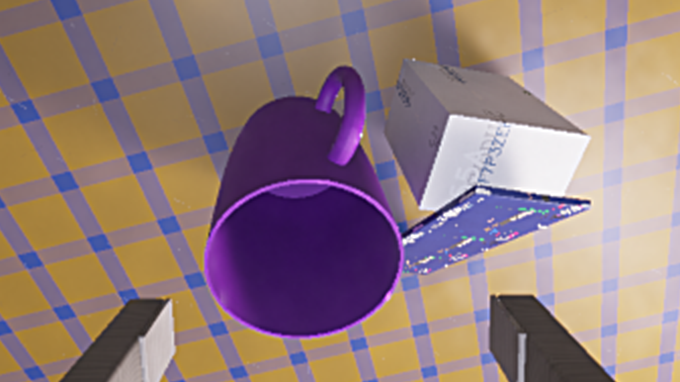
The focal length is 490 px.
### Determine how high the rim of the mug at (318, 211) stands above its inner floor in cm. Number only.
11.6

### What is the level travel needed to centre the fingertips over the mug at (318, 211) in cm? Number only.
3.1

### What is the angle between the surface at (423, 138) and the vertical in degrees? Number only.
0

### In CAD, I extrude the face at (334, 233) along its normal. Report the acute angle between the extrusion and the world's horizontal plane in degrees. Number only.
4

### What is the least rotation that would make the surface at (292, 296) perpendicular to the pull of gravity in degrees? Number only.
89

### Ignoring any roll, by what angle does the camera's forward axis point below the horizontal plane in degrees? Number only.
58

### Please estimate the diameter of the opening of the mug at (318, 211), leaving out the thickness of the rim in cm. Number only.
8.6

